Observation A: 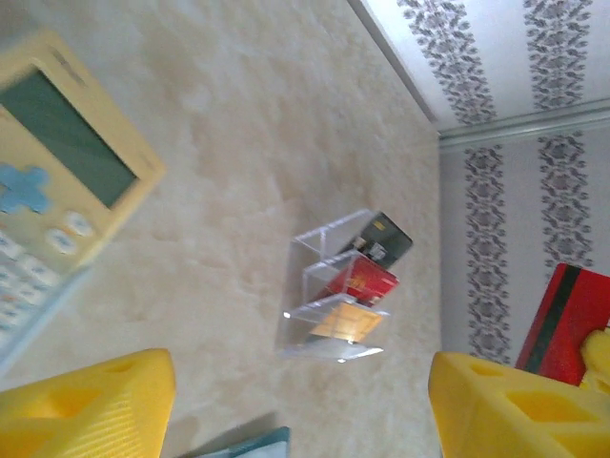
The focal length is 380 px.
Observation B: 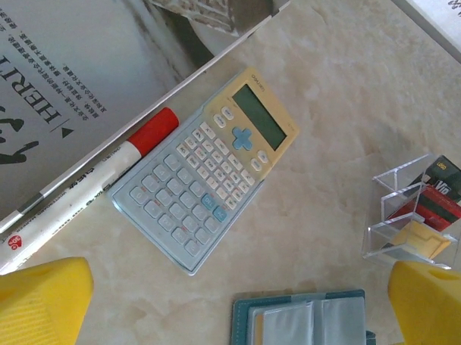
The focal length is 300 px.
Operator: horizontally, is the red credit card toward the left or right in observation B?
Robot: right
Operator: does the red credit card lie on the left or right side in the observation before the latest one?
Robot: right
